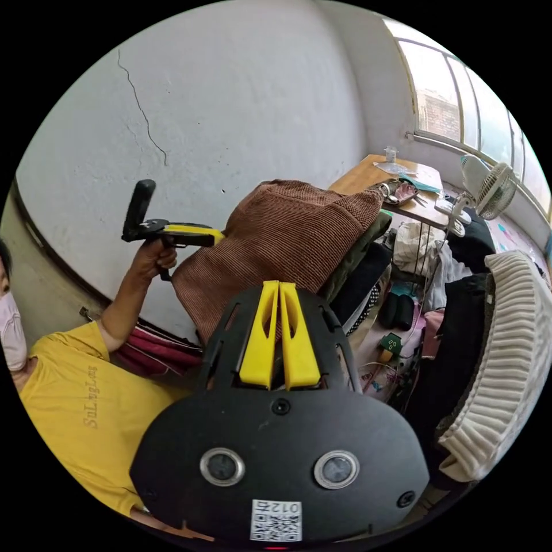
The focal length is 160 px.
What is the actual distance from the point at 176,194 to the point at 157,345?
0.586m

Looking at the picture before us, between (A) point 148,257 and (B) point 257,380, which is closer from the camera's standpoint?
(B) point 257,380

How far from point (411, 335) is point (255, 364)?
75.1 centimetres

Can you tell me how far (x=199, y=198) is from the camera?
0.489 metres

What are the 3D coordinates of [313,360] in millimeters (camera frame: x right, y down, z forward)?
(17, 35, 65)

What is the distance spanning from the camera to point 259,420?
40mm

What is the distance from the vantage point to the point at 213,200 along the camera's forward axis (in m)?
0.534

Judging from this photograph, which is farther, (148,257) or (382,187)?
(382,187)

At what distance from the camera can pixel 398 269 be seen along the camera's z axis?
26.32 inches

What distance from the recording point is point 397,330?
538mm

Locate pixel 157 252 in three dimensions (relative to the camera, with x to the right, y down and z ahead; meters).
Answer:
(-0.191, -0.047, 0.220)

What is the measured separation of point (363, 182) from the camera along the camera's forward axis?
561 millimetres

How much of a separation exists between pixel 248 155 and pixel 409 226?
94.6 cm

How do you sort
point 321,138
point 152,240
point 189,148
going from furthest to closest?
point 321,138 > point 189,148 > point 152,240

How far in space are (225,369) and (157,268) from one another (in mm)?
272

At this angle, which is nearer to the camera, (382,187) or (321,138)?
(382,187)

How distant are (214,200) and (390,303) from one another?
83.0 cm

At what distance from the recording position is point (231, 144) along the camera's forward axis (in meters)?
0.465

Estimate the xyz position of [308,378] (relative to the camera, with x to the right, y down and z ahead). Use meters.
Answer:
(0.014, 0.040, 0.058)

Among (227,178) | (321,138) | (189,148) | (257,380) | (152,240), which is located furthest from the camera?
(321,138)

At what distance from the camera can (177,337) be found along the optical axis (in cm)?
64.0

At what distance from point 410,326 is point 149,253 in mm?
862

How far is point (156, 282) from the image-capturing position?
0.489 meters
